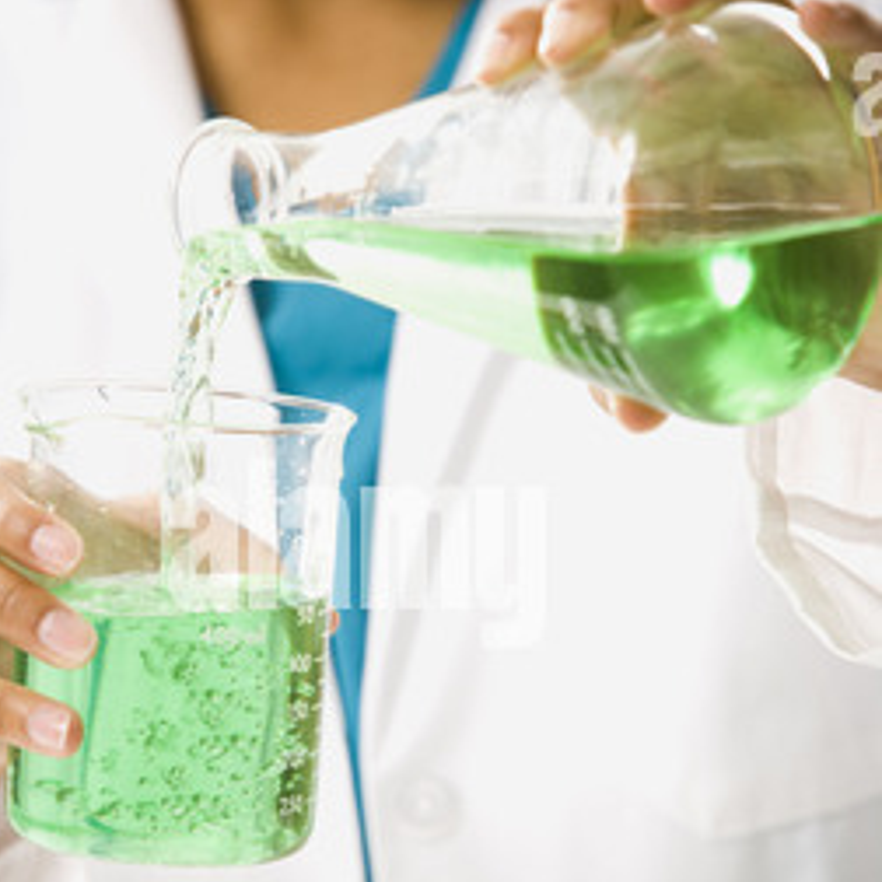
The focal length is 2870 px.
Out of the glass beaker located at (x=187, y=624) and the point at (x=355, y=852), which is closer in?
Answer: The glass beaker located at (x=187, y=624).
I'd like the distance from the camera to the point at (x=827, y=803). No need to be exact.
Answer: Approx. 933mm.
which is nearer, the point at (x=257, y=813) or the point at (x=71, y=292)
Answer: The point at (x=257, y=813).
